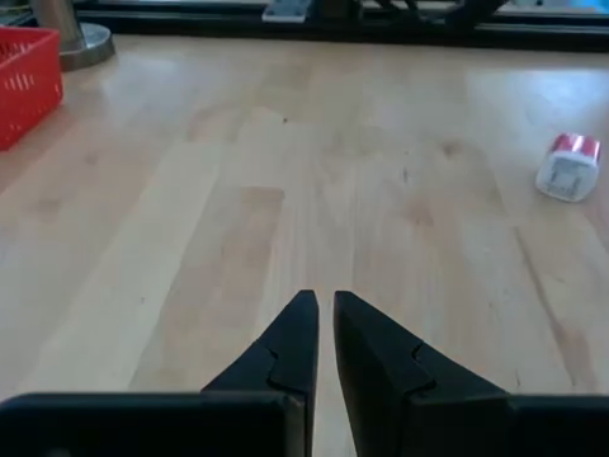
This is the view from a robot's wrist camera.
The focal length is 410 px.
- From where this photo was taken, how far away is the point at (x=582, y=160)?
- 249 millimeters
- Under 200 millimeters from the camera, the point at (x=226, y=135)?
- no
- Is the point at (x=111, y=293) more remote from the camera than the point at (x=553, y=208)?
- no
